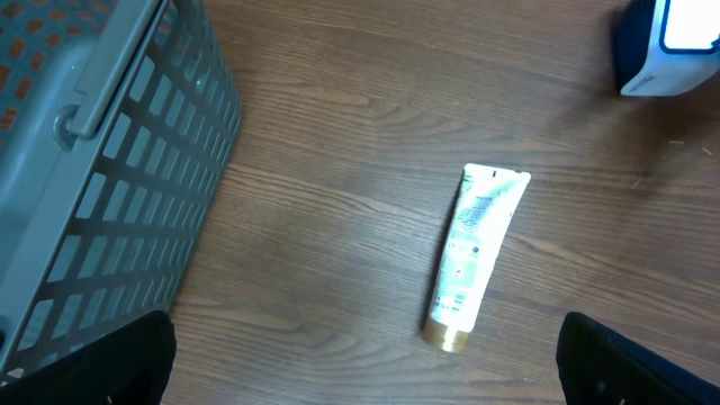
From the camera's viewpoint, is the point at (240, 153) closer in than the point at (36, 241)? Return a boolean.
=> False
Tell me the distance from the viewpoint to the point at (357, 45). (Unit: cm)
=> The point at (357, 45) sits about 47.2 centimetres away.
Please report the distance between the lens and the point at (475, 339). (Unit: cm)
=> Depth: 42.3 centimetres.
how far away is the point at (244, 263) from the camera in this shot
(Unit: cm)
=> I'd say 43.1 centimetres.
